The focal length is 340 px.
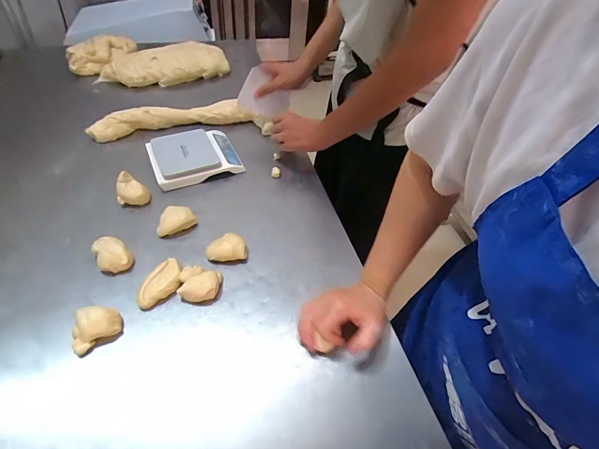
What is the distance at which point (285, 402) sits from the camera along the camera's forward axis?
0.469 meters

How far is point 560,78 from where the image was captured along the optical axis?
0.201 meters

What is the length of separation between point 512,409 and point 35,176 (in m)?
0.870

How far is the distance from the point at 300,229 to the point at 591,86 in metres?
0.506

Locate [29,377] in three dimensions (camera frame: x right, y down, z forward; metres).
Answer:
(-0.375, 0.212, 0.469)

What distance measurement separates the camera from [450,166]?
334 millimetres

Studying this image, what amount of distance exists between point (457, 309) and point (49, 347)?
1.876 ft

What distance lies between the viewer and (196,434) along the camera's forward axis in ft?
1.415

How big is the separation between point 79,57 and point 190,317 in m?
0.907

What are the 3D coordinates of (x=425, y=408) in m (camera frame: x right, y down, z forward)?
(0.172, 0.251, 0.461)

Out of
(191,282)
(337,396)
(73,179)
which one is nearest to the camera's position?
(337,396)

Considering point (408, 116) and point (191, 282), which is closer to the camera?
point (191, 282)

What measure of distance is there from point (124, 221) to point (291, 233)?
32.3 centimetres

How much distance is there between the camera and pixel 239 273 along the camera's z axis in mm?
587

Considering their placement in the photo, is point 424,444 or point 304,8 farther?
point 304,8

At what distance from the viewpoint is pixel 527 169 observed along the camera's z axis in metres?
0.223

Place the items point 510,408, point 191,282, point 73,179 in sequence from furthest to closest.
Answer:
point 73,179 > point 191,282 > point 510,408

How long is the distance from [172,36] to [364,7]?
3.662ft

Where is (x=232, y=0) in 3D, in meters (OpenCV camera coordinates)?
(-0.374, -1.248, 1.881)

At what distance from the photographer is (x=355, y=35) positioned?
59.2cm

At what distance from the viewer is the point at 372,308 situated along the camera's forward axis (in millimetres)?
486

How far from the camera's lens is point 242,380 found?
0.484 metres

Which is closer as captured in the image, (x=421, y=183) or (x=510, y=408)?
(x=510, y=408)
